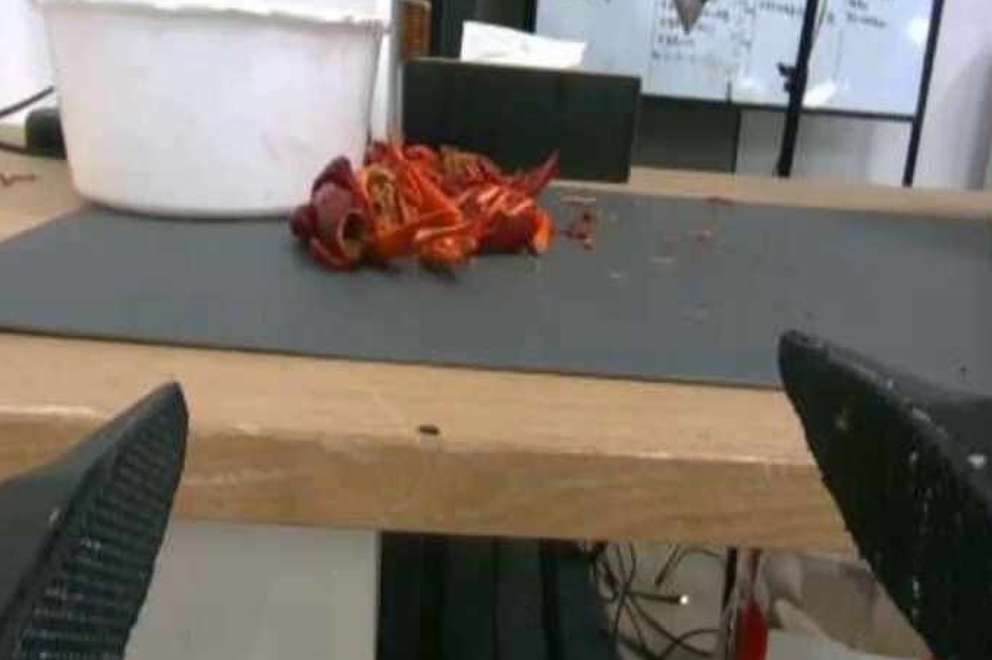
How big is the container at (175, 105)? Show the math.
True size ≈ 17.7 cm
Opposite edges: (59, 94), (368, 125)
Size in the image = √((368 − 59)² + (125 − 94)²) = 311 px
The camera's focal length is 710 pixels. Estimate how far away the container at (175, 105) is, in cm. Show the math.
Depth = focal length × true size ÷ size in the image = 710 × 17.7 ÷ 311 = 40.4 cm
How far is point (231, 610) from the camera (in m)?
0.960
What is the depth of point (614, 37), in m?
2.510
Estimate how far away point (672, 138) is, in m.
2.746
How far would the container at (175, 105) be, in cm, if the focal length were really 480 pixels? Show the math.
Depth = focal length × true size ÷ size in the image = 480 × 17.7 ÷ 311 = 27.3 cm
